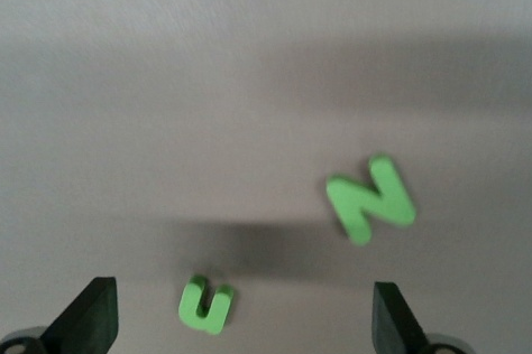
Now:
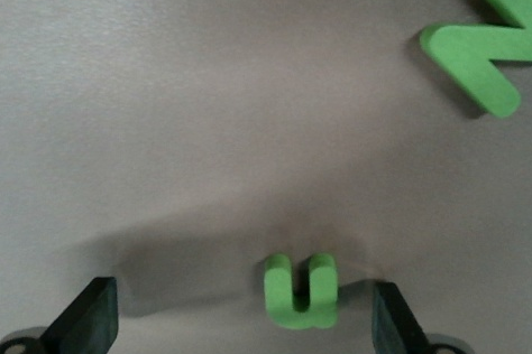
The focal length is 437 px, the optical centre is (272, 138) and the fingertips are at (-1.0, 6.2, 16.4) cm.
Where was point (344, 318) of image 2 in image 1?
[226, 332]
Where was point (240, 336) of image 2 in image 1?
[155, 321]
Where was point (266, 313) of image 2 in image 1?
[178, 311]
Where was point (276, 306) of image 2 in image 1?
[185, 308]
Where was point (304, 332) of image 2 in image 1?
[198, 331]
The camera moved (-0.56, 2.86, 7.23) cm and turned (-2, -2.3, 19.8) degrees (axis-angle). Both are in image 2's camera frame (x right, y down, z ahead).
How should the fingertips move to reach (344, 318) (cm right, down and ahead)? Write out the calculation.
Same point in image 1: (226, 332)
Lens distortion: small
With the camera's turn undone = (226, 332) rotated by (2, 2.3, -19.8) degrees = (309, 315)
Parallax in x = 309 - 344 = -35 px
Pixels from centre = 309 - 272 = 37 px
Depth = (focal length * move right - pixels from centre * move ahead) / parallax = (437 * (-0.56) - 37 * 7.23) / (-35) = (-244.72 - 267.51) / (-35) = -512.23 / (-35) = 14.6 cm
Right of the camera = (x - centre x) * depth / focal length = (344 - 272) * 14.6 / 437 = 2.4 cm
Down from the camera = (y - centre y) * depth / focal length = (318 - 138) * 14.6 / 437 = 6.0 cm
Offset = (right, down, depth) - fingertips = (2.4, 6.0, 14.6) - (-1.0, 6.2, 16.4) = (3.4, -0.2, -1.8) cm
Between the fingers? maybe
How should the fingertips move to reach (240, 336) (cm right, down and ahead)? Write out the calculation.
Same point in image 1: (155, 321)
Lens distortion: small
With the camera's turn undone = (155, 321) rotated by (2, 2.3, -19.8) degrees = (239, 327)
Parallax in y = 327 - 336 = -9 px, too small to triangulate
Estimated depth ≈ 15.2 cm
Right of the camera = (x - centre x) * depth / focal length = (240 - 272) * 15.2 / 437 = -1.1 cm
Down from the camera = (y - centre y) * depth / focal length = (336 - 138) * 15.2 / 437 = 6.9 cm
Offset = (right, down, depth) - fingertips = (-1.1, 6.9, 15.2) - (-1.0, 6.2, 16.4) = (-0.1, 0.7, -1.2) cm
Between the fingers? yes
